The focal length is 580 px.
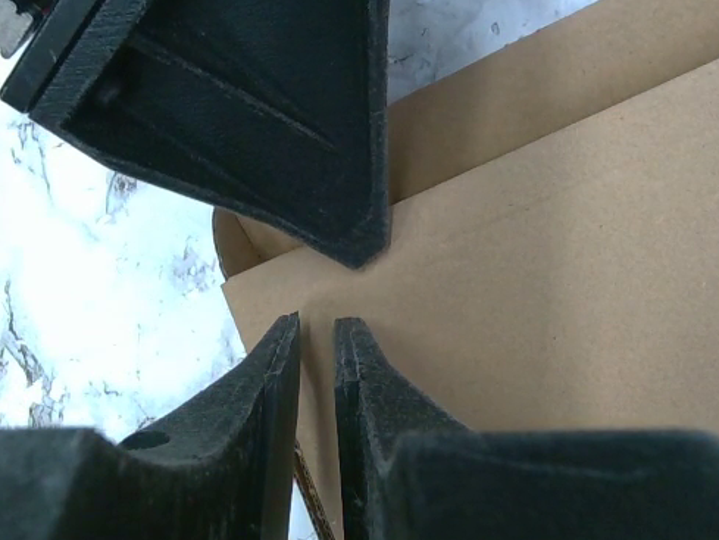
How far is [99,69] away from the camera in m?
0.088

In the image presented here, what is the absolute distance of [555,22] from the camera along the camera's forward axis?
16.3 centimetres

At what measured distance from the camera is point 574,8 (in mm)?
165

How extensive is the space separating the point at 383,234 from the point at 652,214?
6.2cm

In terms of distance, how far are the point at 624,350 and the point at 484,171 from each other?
0.174 ft

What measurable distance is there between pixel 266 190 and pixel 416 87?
0.076 m

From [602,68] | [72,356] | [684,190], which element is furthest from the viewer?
[72,356]

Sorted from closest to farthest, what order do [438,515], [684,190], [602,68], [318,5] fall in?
[438,515], [318,5], [684,190], [602,68]

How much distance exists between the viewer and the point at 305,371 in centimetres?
15.6

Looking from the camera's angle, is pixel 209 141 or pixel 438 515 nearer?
pixel 438 515

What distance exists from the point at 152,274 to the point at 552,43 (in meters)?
0.149

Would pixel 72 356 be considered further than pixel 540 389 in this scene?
Yes

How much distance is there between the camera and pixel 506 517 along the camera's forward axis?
0.031 m

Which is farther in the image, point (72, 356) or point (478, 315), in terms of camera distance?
point (72, 356)

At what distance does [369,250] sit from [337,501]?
0.222 feet

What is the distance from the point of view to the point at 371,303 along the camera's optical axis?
15.0cm

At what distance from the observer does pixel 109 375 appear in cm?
20.9

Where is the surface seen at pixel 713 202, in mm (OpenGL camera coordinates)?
(79, 15, -129)

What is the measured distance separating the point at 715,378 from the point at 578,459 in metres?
0.119

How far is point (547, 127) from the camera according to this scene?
163mm

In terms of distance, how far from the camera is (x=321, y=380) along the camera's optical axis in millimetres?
155

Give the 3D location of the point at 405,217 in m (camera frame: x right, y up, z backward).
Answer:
(0.011, 0.014, -0.148)

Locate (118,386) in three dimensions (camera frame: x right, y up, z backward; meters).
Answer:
(-0.088, -0.042, -0.208)
